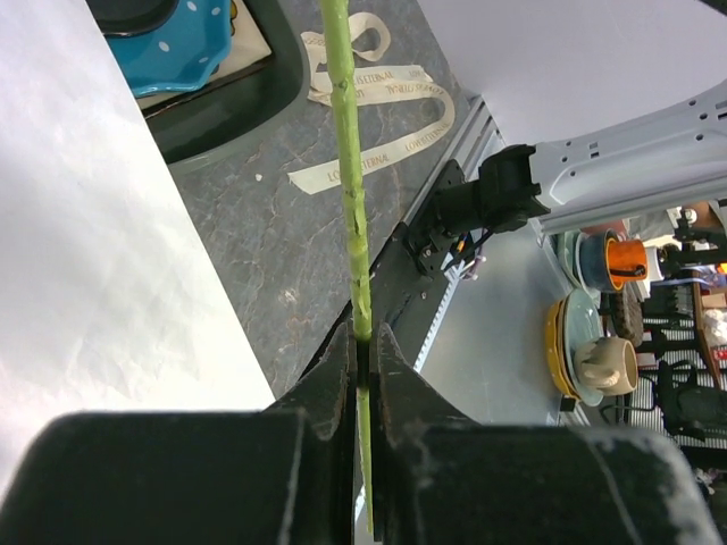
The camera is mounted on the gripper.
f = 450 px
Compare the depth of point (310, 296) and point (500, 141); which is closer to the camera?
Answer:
point (310, 296)
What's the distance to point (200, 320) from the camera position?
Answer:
0.290m
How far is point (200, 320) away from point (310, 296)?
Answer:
0.141m
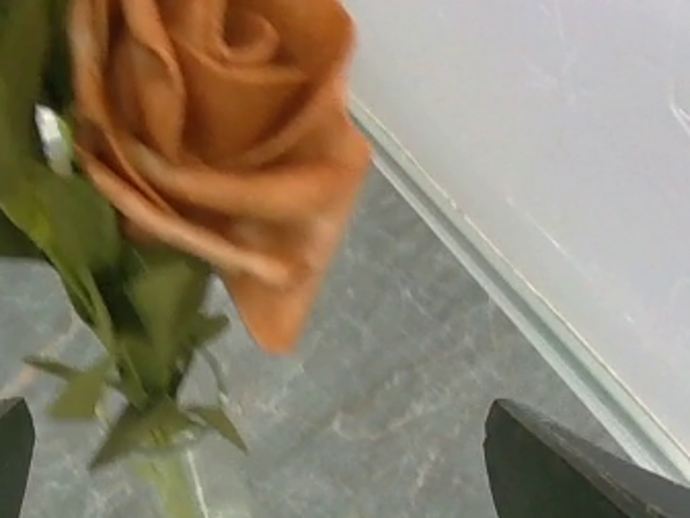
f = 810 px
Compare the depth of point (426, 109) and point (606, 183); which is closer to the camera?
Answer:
point (606, 183)
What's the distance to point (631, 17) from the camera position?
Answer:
0.383m
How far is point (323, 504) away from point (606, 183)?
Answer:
0.224m
